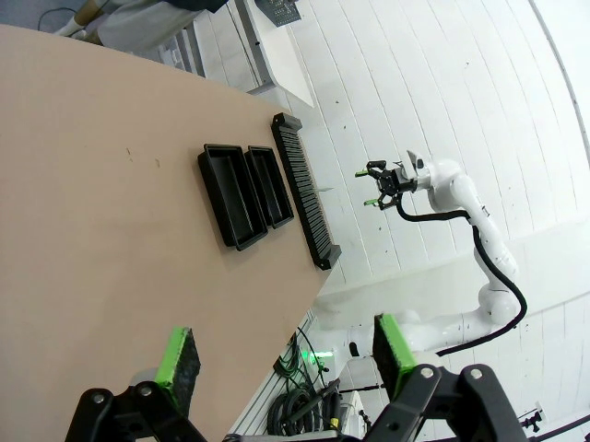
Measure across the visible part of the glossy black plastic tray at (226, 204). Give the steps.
Physical size ≈ 19.1 cm
Edges: (216, 144), (248, 246)
Size in pixels = sqrt((248 - 216)^2 + (246 - 144)^2) = 107 px
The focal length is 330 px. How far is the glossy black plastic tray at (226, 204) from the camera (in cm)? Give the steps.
Distance from the camera = focal length * physical size / size in pixels = 330 * 19.1 / 107 = 58.9 cm
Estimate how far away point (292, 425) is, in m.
0.79
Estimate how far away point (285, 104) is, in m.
2.13
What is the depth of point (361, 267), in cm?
216.5
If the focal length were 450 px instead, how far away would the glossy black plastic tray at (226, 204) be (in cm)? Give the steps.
Distance from the camera = focal length * physical size / size in pixels = 450 * 19.1 / 107 = 80.3 cm
